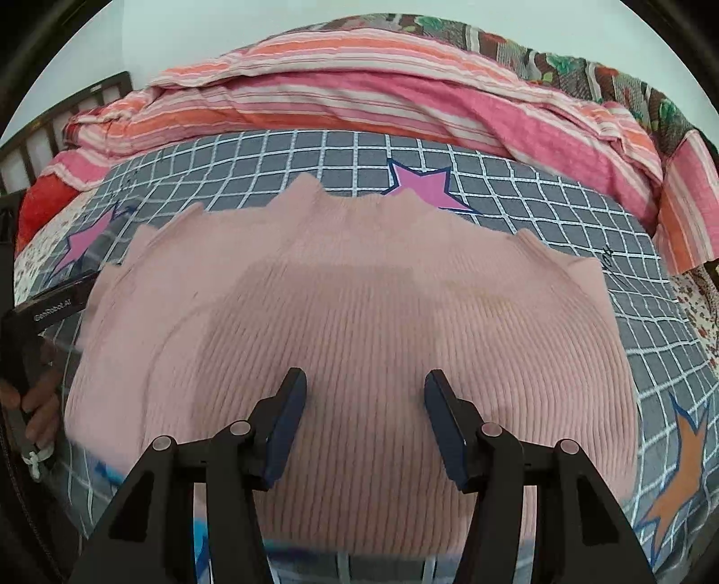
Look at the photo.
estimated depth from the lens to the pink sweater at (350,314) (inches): 6
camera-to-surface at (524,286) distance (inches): 7
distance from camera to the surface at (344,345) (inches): 5
